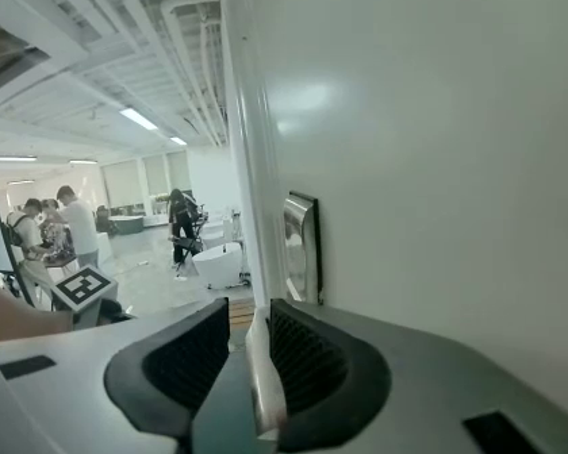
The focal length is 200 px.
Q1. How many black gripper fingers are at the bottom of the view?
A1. There are two black gripper fingers.

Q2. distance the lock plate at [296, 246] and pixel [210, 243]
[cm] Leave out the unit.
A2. 349.1

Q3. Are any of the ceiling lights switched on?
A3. Yes, they are on.

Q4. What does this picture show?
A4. A two-jawed gripper with black fingers is at a metal door handle on a white door, with people in a bright white room beyond.

